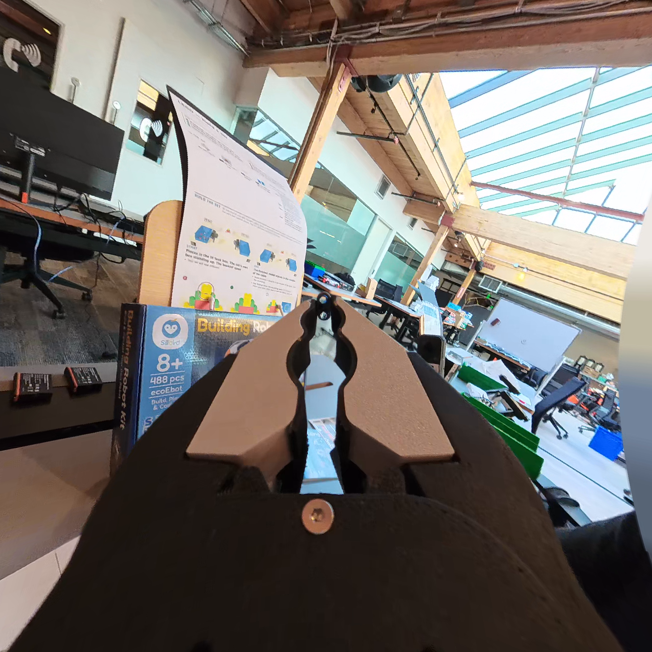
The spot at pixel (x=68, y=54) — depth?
~2793 mm
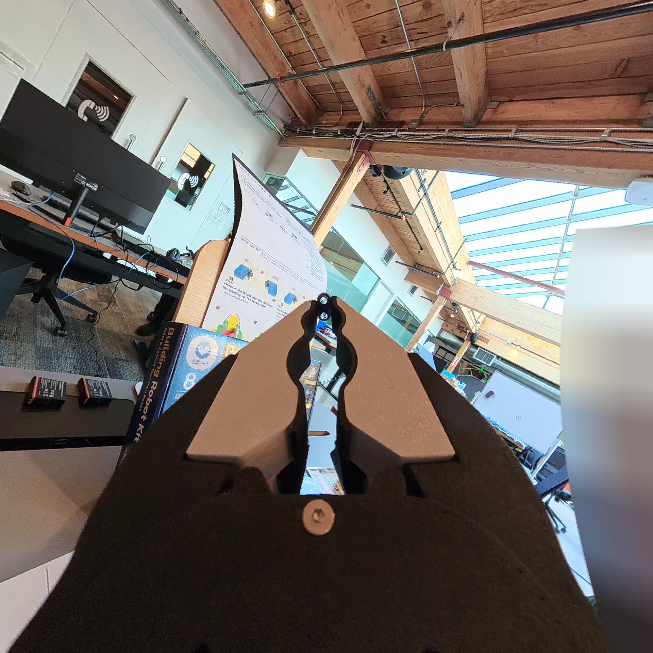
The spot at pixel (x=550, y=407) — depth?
~3274 mm
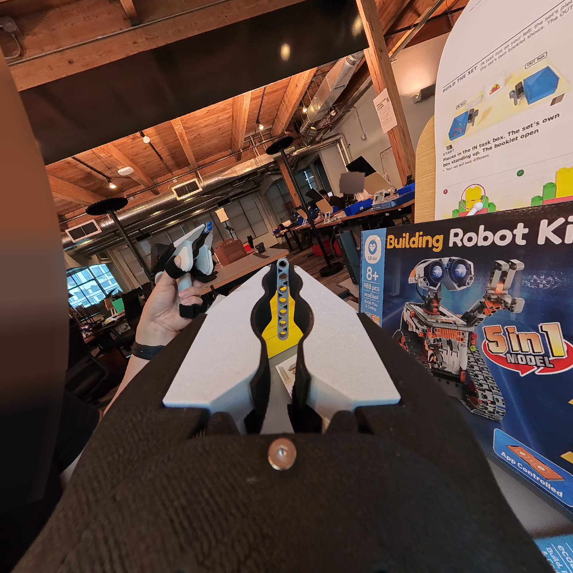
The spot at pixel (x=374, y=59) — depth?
~2862 mm
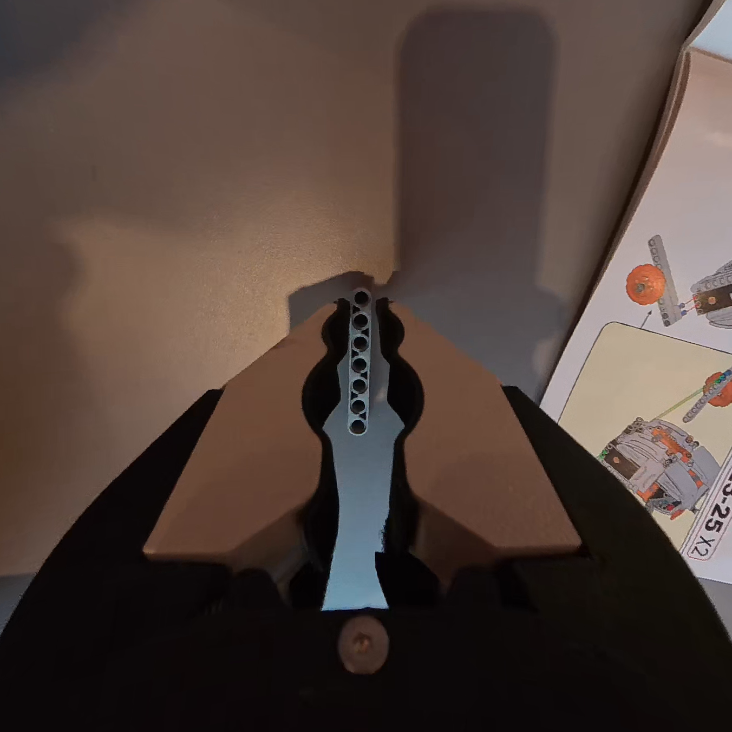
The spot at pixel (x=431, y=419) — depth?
~88 mm
